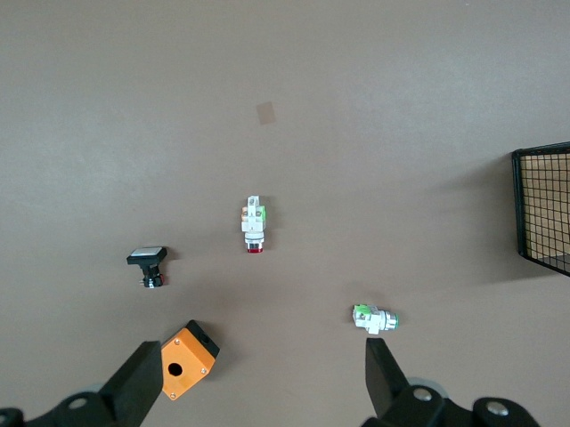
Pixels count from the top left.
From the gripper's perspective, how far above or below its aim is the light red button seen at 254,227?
20 mm up
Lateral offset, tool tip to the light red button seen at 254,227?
38 mm left
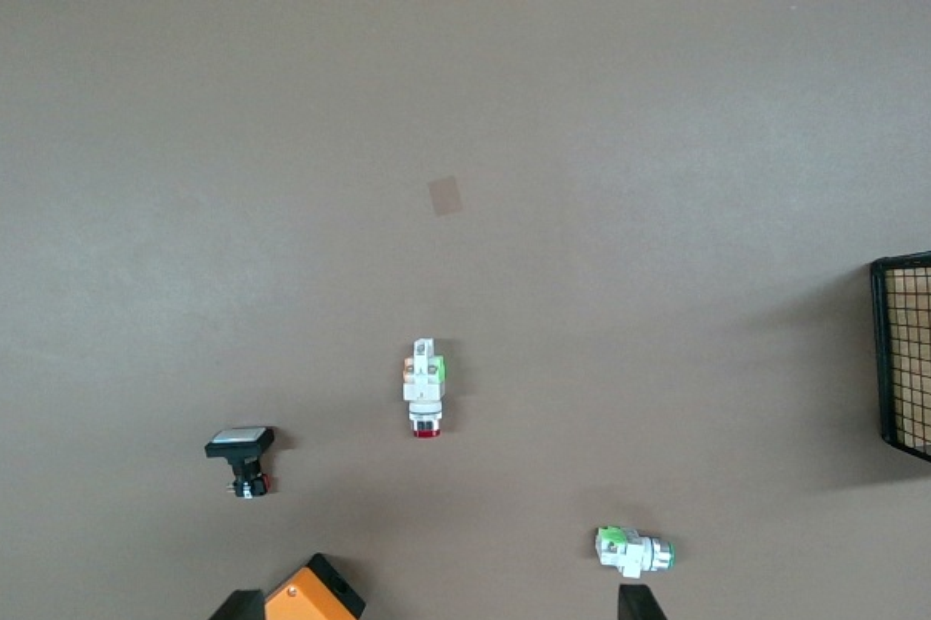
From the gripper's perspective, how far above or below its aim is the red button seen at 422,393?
20 mm up
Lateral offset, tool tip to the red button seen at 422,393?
40 mm left
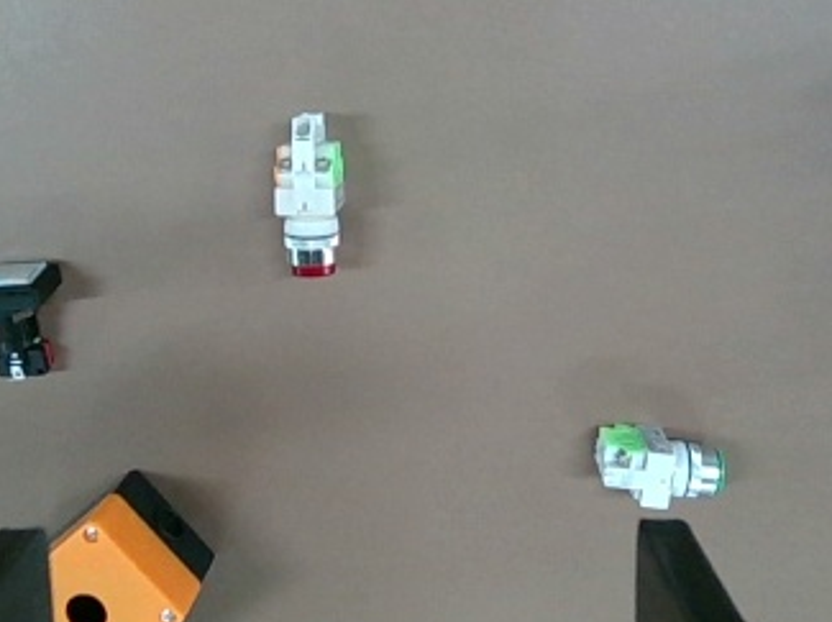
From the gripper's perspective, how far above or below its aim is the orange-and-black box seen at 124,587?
177 mm down
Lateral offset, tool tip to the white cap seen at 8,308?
201 mm left
